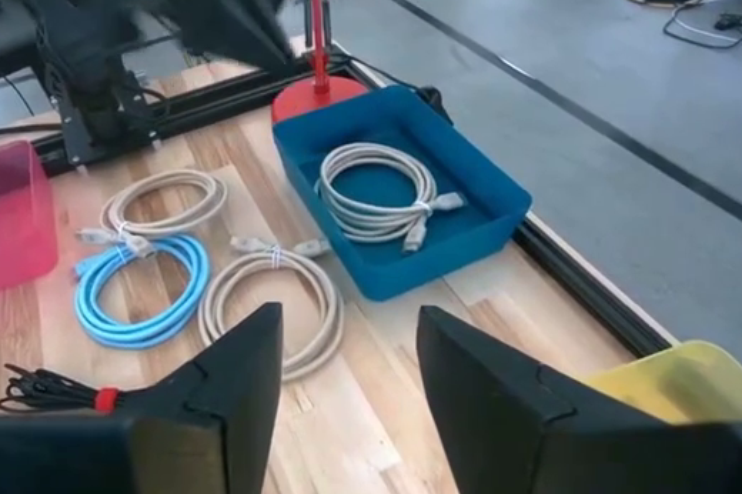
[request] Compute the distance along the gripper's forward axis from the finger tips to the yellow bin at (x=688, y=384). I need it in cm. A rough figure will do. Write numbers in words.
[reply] twenty centimetres
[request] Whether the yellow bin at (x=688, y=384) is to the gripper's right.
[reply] yes
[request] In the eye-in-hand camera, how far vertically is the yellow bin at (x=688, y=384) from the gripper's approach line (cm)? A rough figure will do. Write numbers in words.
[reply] down: seventeen centimetres
